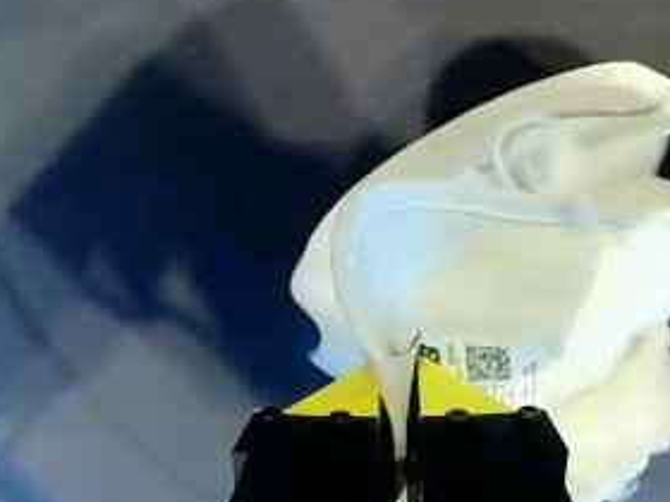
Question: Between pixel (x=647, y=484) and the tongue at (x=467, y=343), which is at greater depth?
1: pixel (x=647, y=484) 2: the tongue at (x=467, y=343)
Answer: 1

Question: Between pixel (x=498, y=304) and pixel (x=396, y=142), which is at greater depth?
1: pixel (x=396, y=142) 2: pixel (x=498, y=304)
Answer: 1

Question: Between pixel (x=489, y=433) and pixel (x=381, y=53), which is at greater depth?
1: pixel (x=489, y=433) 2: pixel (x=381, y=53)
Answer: 2

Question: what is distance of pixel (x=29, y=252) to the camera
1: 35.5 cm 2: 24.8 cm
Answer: 2

